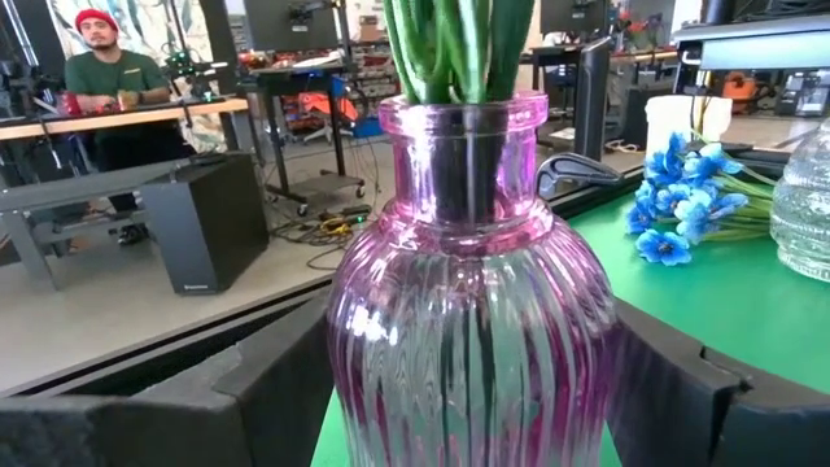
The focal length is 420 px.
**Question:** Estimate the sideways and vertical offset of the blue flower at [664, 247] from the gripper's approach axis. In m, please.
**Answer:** right: 0.153 and down: 0.046

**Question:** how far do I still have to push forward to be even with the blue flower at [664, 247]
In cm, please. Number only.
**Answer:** 16.3

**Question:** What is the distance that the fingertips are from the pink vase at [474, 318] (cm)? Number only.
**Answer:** 3.9

